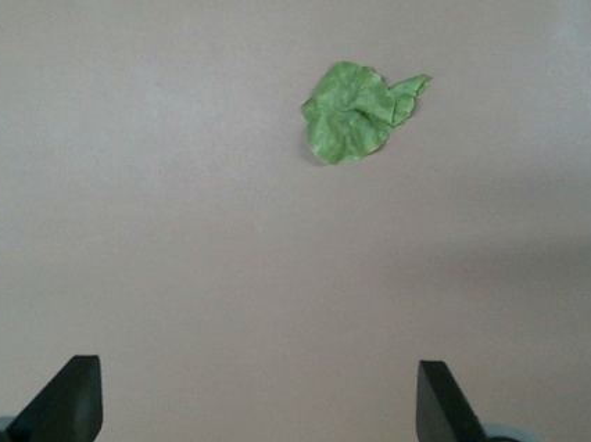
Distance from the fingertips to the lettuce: 44.5 cm.
